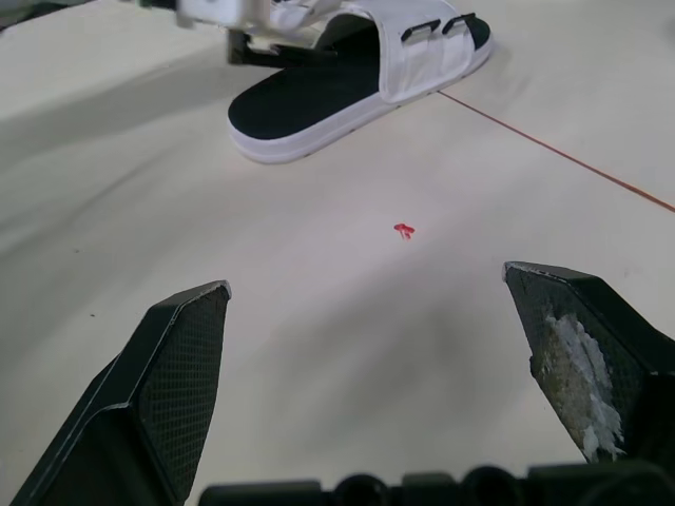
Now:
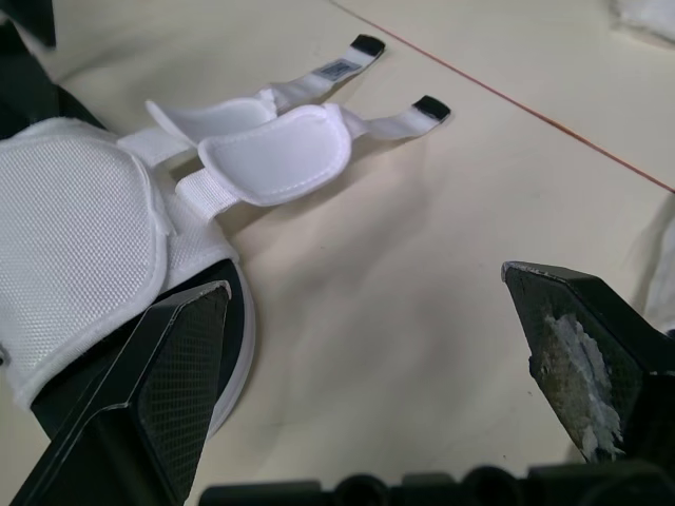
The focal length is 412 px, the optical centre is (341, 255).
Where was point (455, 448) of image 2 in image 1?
out of view
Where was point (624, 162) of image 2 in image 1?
out of view
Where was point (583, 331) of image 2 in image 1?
on the gripper
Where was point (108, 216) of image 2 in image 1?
hidden
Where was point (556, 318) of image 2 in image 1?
on the gripper
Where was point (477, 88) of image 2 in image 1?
[550, 160]
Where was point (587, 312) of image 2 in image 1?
on the gripper
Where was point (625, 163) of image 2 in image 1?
out of view
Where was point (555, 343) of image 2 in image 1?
on the gripper
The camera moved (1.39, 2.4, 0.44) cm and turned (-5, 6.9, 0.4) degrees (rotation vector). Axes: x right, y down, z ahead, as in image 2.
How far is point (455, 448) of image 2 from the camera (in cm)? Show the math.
Match in image 1: out of view, so can't triangulate
Estimated depth ≈ 15.3 cm
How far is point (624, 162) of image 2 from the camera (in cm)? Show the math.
Match in image 1: out of view, so can't triangulate
Estimated depth ≈ 23.7 cm
